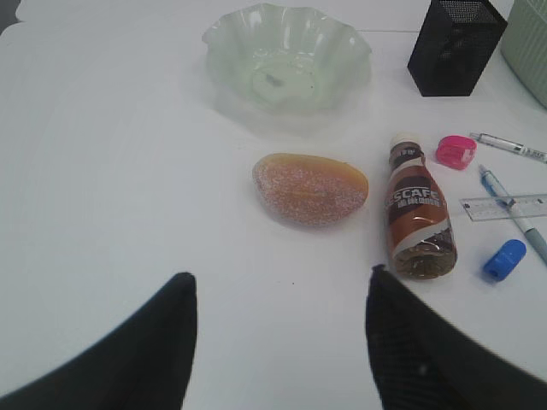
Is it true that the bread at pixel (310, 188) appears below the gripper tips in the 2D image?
No.
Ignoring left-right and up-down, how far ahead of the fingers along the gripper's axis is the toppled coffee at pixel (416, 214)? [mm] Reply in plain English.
Only counting the approach direction, the toppled coffee at pixel (416, 214) is forward of the fingertip plane by 249 mm.
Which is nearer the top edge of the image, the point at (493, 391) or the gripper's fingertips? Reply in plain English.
The gripper's fingertips are closer to the top edge than the point at (493, 391).
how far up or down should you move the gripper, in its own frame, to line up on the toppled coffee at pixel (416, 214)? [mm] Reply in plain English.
In the gripper's frame, the vertical correction needed to align with the toppled coffee at pixel (416, 214) is 85 mm down.
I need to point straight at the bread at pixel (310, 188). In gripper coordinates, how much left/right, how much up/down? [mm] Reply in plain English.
The sideways and vertical offset from the gripper's axis to the bread at pixel (310, 188) is 30 mm right and 64 mm down.
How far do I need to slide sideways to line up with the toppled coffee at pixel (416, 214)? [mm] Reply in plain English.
The horizontal offset in the image from the tool tip to the toppled coffee at pixel (416, 214) is 126 mm right.
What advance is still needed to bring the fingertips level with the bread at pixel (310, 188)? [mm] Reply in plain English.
The forward distance from the fingertips along the tool axis to the bread at pixel (310, 188) is 263 mm.
